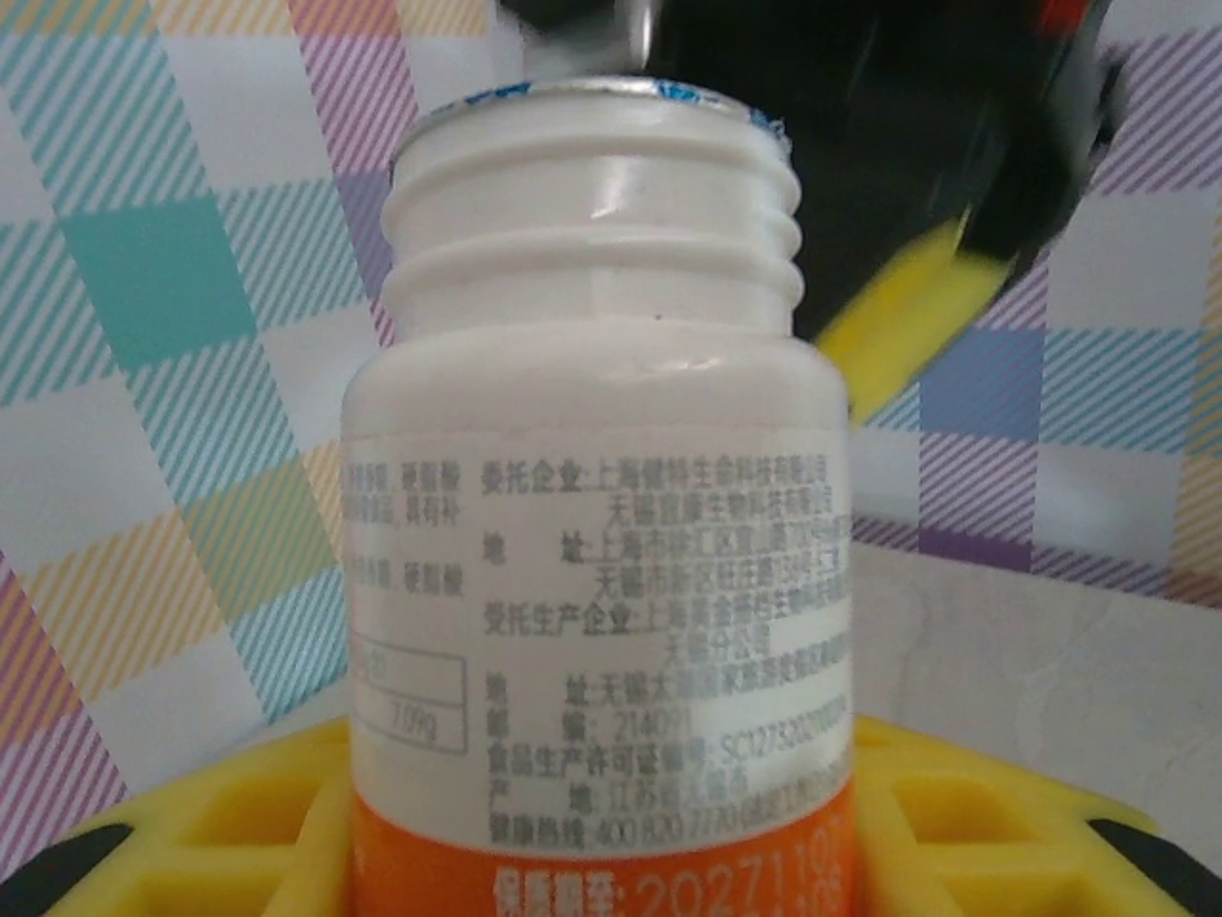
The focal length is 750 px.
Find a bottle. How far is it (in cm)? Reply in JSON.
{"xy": [596, 459], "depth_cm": 4.9}
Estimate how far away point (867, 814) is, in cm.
6.2
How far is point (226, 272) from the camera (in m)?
0.478
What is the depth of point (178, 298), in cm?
45.7
